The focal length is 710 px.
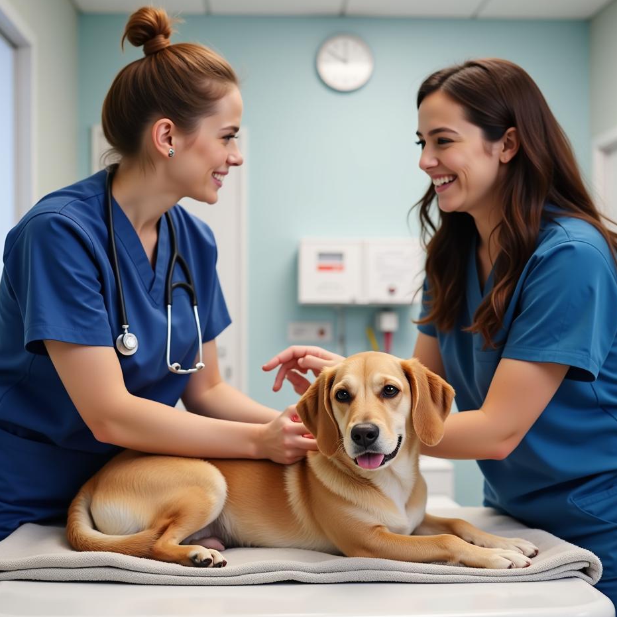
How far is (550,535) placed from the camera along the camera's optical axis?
1255 millimetres

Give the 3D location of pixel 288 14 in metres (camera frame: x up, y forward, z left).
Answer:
(1.62, 3.92, 0.11)

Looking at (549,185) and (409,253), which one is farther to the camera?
(409,253)

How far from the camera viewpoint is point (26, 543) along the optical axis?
1.17m

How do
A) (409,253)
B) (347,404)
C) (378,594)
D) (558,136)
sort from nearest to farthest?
(378,594), (347,404), (558,136), (409,253)

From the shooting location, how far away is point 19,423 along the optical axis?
1.26 m

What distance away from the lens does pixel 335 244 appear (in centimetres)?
385

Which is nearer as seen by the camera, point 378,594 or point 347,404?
point 378,594

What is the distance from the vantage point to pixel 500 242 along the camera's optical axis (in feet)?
4.54

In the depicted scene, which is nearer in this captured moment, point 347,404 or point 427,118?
point 347,404

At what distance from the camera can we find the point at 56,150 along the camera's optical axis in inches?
140

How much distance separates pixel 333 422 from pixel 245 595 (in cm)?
32

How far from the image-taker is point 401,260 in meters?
3.85

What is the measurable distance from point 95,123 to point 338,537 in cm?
330

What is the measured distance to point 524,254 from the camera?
1346 mm

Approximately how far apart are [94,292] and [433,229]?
33.3 inches

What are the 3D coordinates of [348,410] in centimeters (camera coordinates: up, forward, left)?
(-17, 119, -7)

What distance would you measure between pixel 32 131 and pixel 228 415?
2.21 meters

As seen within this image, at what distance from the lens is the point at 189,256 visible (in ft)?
4.94

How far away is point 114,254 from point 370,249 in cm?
267

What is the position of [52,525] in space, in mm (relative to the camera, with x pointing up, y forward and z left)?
(-409, 1337, 483)

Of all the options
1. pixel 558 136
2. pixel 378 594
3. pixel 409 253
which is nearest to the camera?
pixel 378 594

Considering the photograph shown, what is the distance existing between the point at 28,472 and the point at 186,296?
444mm
